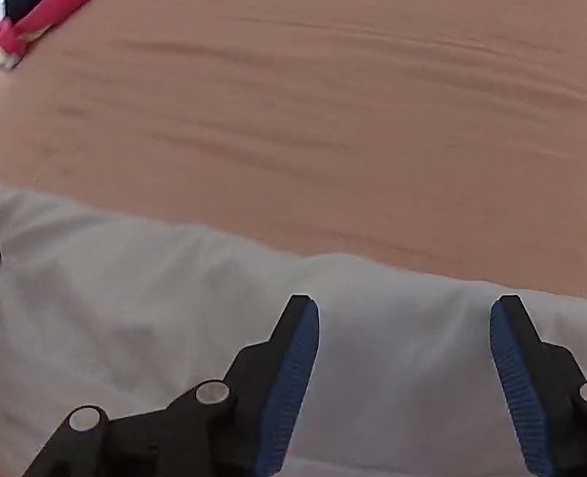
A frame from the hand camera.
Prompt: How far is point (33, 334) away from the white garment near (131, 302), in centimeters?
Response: About 7 cm, straight-line.

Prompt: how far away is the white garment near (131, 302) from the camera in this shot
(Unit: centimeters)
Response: 20 cm.

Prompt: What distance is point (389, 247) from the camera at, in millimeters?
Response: I'd say 206 mm.

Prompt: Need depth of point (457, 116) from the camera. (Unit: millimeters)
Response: 232 mm, roughly.

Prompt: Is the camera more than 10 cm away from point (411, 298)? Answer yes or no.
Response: Yes

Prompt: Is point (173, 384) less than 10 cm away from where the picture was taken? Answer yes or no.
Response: No

